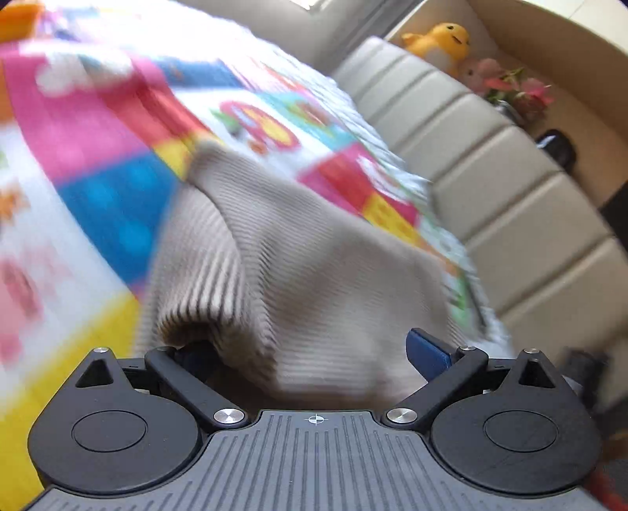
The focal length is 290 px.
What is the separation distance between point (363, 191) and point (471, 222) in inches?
12.99

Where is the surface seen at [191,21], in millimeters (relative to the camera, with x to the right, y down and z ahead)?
(-371, -709, 596)

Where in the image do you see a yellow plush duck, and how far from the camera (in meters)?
(441, 41), 0.976 meters

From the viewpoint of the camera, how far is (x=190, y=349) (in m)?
0.10

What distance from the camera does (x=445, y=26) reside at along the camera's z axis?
0.94 m

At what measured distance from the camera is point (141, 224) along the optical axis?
16.7cm

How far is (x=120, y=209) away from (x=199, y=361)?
0.417 feet

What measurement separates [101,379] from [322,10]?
7.495 feet

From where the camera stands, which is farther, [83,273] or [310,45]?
[310,45]

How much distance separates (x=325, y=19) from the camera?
1.55 m

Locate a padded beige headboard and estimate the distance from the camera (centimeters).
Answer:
(490, 168), 58.8 centimeters

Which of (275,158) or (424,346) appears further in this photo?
(275,158)

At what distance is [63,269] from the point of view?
0.376 ft

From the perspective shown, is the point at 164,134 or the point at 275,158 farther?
the point at 275,158

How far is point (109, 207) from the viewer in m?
0.16

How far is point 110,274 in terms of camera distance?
0.14 metres

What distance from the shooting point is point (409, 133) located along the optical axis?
794 millimetres

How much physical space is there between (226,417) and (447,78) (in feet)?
3.35

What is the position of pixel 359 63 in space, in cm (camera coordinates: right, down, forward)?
(19.2, -86.4, 107.6)
